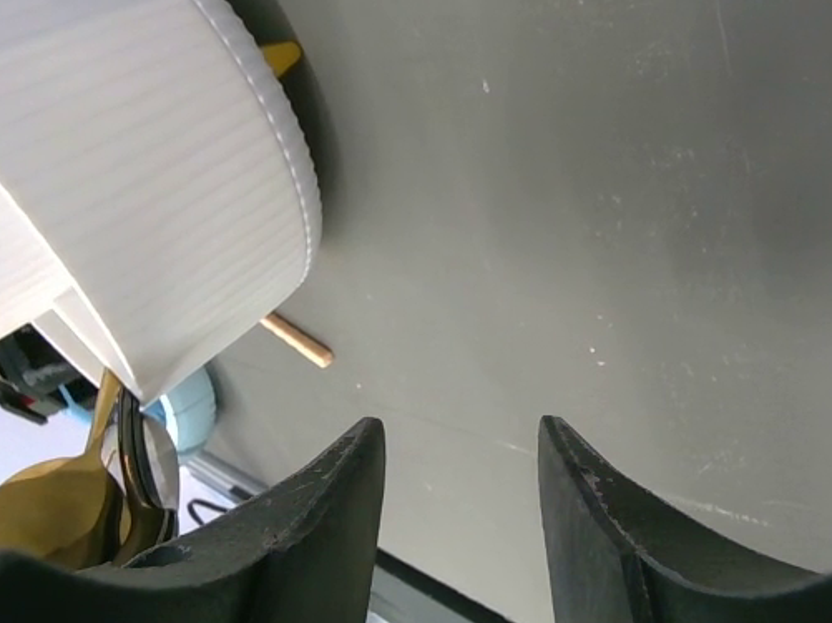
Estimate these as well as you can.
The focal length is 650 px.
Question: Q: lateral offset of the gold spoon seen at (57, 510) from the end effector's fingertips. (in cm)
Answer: left 10.9 centimetres

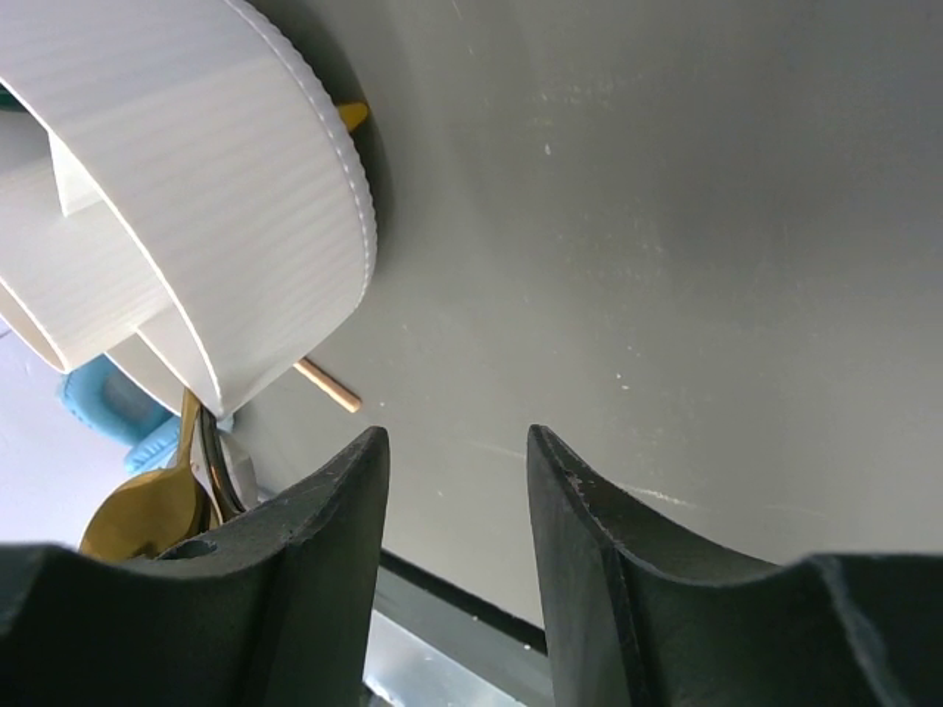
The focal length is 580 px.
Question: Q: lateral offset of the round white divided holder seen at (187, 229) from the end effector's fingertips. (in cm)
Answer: left 7.2 centimetres

